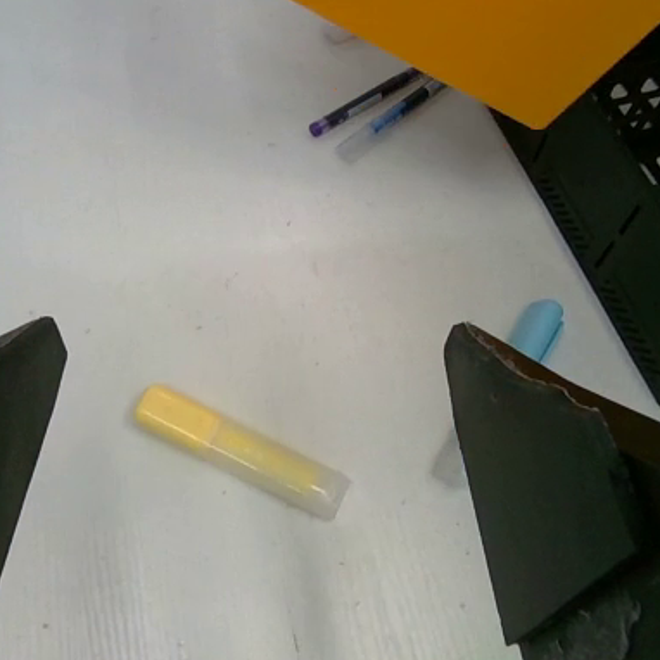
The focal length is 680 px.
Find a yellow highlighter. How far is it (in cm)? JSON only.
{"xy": [241, 451], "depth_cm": 34.6}
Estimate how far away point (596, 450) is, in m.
0.082
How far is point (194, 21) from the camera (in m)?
0.534
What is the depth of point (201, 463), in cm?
35.6
